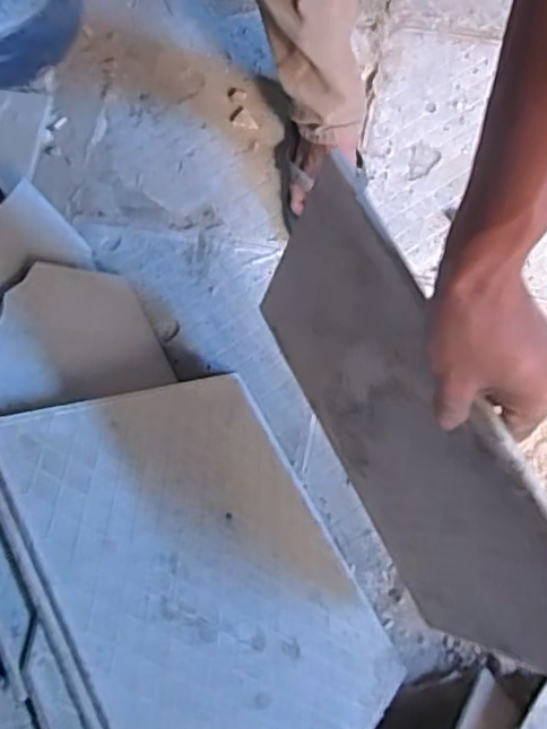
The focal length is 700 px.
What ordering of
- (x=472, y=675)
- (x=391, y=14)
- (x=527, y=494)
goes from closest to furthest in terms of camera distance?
(x=527, y=494), (x=472, y=675), (x=391, y=14)

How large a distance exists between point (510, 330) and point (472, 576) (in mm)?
283

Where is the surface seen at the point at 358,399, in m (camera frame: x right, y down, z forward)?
(0.078, 0.026, 0.645)

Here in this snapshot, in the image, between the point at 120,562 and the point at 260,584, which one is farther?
the point at 260,584

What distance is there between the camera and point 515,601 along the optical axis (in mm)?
537

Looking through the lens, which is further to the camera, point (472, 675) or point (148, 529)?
point (472, 675)

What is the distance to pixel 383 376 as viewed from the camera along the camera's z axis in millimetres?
568

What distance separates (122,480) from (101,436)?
0.147ft

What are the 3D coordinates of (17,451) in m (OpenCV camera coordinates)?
(-0.205, 0.064, 0.581)

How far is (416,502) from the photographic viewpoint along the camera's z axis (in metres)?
0.631

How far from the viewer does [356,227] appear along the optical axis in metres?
0.467

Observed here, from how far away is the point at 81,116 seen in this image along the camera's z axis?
992mm

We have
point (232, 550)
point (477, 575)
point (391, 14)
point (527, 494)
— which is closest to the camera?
point (527, 494)

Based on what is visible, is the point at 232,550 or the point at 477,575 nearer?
the point at 477,575

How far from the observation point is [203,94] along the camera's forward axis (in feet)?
3.261

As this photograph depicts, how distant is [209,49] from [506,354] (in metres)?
0.811

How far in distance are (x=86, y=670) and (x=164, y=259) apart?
0.548 meters

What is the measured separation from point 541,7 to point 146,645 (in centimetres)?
51.9

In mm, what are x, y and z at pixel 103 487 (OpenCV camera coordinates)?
(-148, 101, 634)

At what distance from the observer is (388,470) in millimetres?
674

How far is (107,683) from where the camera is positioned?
53.9 centimetres

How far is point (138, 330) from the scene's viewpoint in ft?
2.909

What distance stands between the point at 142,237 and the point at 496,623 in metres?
0.636
